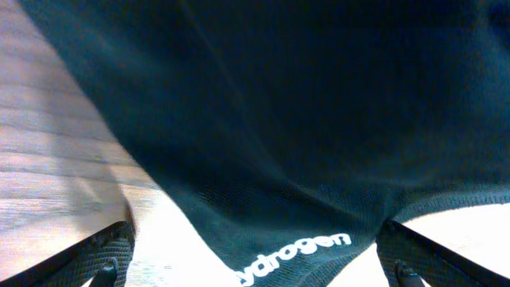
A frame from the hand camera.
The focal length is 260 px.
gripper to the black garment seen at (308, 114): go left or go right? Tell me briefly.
The black garment seen at (308, 114)? right.
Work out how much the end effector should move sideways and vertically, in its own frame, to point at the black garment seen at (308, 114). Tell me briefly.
Go 0.8 inches to the right and 1.6 inches up.
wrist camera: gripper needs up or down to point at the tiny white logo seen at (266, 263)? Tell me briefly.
Shift down.
